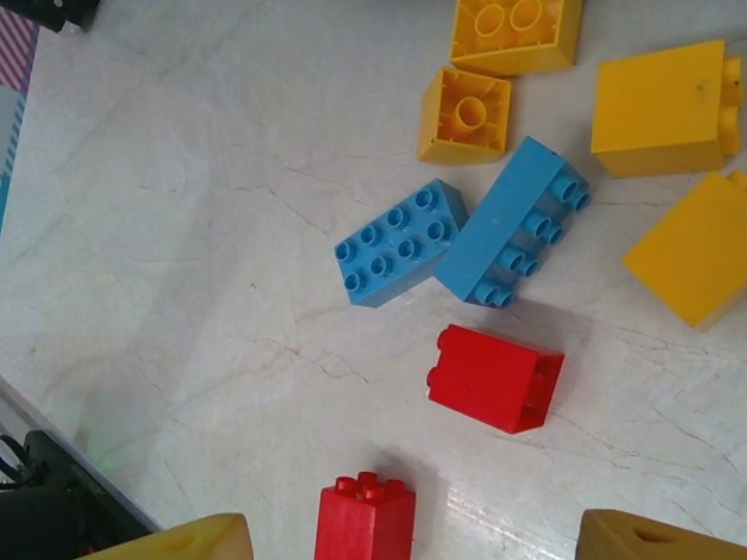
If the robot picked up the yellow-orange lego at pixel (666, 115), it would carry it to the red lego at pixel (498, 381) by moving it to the left in the frame.
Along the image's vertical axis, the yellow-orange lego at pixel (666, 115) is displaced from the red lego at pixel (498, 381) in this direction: up.
